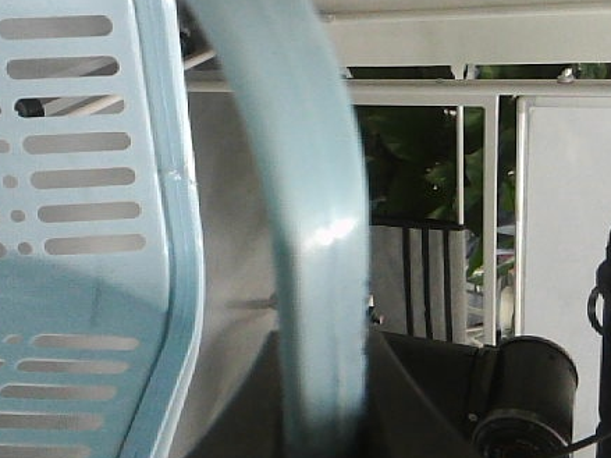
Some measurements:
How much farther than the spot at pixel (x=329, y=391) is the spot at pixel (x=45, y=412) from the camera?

20.8 centimeters

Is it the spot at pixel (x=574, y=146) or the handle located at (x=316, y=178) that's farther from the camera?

the spot at pixel (x=574, y=146)

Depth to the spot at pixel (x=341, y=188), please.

7.7 centimeters

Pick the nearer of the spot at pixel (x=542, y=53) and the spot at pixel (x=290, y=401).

the spot at pixel (x=290, y=401)

